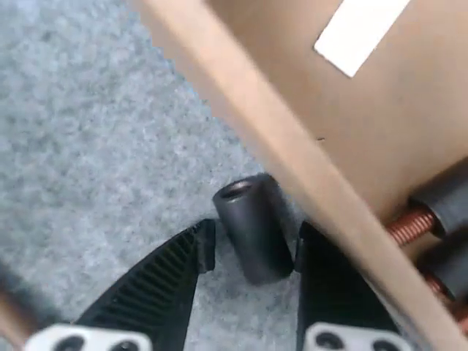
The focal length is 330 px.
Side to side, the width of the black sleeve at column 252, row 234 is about 1.9 centimeters.
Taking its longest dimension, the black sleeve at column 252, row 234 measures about 3.7 centimeters.
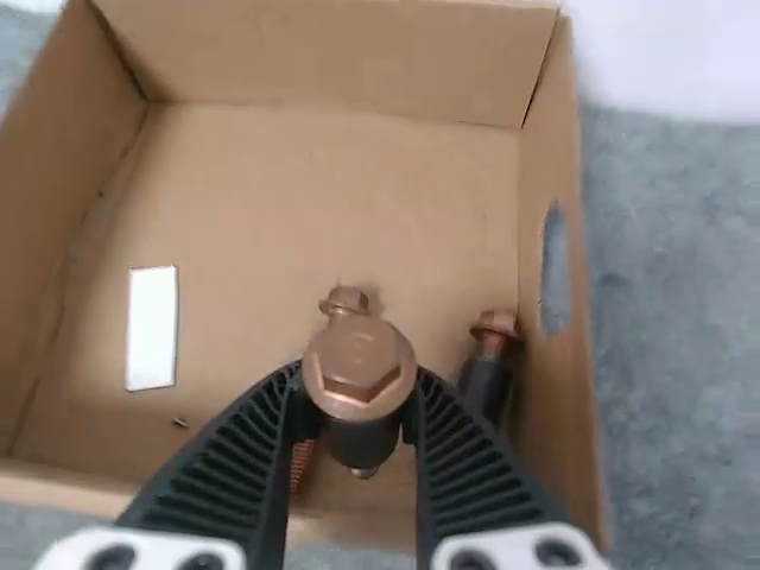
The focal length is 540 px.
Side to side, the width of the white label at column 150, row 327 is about 2.1 centimeters.
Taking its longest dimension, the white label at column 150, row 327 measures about 5.1 centimeters.
